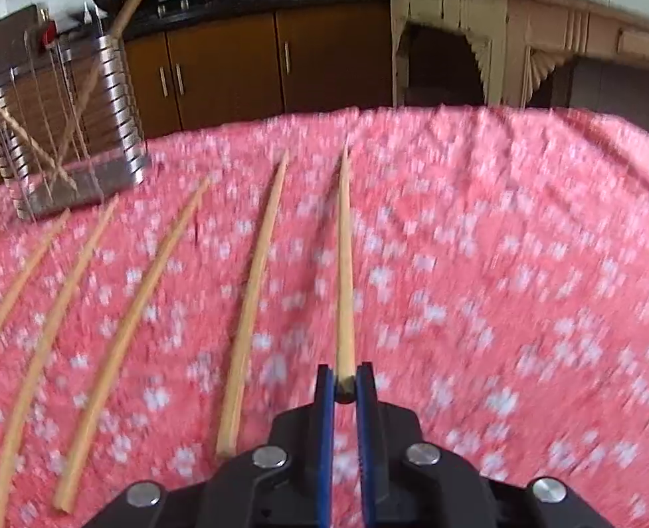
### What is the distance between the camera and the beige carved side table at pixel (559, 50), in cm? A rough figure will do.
61 cm

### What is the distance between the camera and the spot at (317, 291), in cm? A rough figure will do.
20 cm

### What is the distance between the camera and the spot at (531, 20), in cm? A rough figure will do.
57 cm

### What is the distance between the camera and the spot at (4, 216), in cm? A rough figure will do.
32 cm

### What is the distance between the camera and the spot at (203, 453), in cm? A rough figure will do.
14 cm

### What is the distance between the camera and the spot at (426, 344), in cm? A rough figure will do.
17 cm

